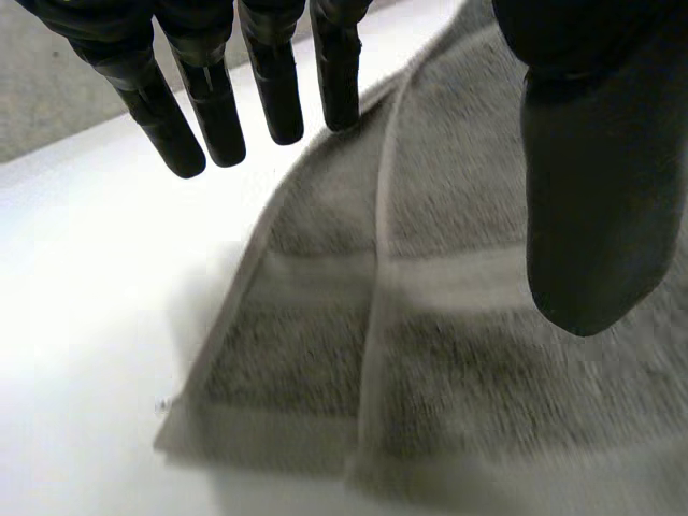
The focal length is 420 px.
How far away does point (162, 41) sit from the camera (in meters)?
0.627

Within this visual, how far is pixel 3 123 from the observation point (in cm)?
57.3

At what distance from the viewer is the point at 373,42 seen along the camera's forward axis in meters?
0.619

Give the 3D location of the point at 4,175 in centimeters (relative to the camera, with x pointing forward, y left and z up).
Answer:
(53.9, 43.8, 11.1)

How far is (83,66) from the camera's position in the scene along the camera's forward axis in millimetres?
589

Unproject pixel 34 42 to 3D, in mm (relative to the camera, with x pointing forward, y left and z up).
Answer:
(553, 409, 290)

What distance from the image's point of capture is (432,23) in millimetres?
619

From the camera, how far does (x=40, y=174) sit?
0.505 m

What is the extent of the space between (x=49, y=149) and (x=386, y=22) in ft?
1.788

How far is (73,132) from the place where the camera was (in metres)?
0.613

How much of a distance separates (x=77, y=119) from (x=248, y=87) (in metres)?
0.266

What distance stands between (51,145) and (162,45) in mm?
218

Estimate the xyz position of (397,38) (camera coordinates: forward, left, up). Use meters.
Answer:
(0.609, -0.076, 0.324)

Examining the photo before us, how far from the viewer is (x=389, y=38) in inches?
24.31

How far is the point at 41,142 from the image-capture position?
0.599 meters
